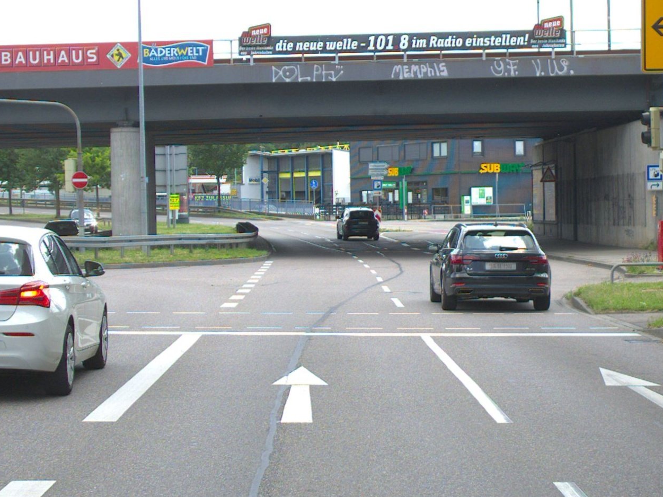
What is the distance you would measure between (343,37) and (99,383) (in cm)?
5122

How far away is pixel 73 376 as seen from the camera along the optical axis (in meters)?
14.9

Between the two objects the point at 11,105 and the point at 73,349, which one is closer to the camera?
the point at 73,349

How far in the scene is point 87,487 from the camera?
10.2m

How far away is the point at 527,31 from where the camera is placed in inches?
2592

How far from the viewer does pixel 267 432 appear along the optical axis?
12876 millimetres

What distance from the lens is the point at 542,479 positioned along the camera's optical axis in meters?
10.7

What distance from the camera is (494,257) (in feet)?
93.4

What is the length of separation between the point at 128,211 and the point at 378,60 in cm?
1120

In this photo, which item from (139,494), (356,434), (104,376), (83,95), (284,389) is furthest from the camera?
(83,95)

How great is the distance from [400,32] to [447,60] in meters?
2.00

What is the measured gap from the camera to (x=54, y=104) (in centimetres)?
7032

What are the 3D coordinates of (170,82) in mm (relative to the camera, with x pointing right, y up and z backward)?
(-5970, 6130, -67627)

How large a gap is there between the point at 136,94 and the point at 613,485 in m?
60.6

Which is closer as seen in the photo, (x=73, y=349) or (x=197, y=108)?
(x=73, y=349)

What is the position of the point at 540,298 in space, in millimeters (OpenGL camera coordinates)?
(3366, -790, -29221)

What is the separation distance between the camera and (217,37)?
67418 mm

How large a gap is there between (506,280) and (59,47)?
1671 inches

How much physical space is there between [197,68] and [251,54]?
80.9 inches

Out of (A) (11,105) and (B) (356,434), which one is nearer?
(B) (356,434)

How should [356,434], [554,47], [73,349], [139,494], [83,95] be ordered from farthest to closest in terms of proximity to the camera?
1. [83,95]
2. [554,47]
3. [73,349]
4. [356,434]
5. [139,494]

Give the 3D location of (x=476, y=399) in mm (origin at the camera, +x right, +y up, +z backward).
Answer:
(1222, -1267, -15291)

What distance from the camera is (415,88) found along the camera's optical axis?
225ft
